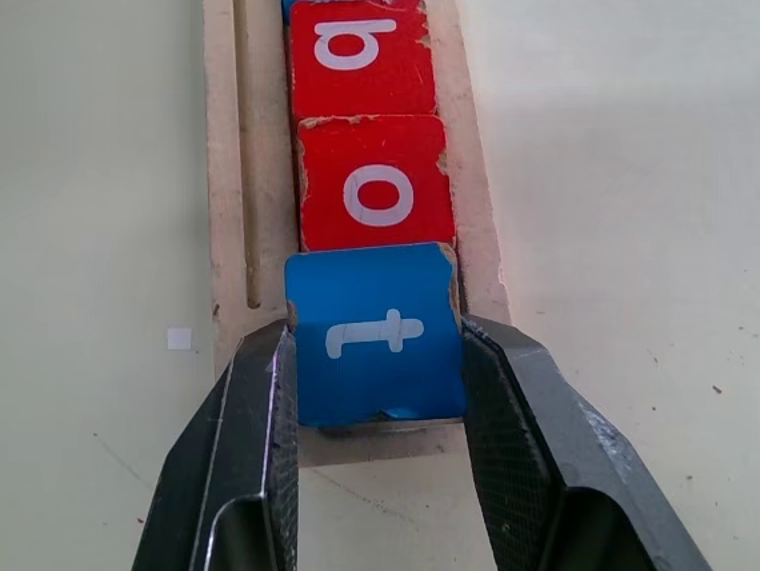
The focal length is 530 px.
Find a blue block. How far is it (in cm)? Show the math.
Position in the image: (376, 328)
Edges: (368, 248), (381, 419)
Apparent span = sqrt((381 - 368)^2 + (419 - 248)^2) = 171 px
Actual span: about 3.1 cm
Distance = focal length * actual span / apparent span = 530 * 3.1 / 171 = 9.6 cm
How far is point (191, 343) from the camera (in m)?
0.115
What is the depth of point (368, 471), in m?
0.107
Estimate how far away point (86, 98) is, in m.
0.130
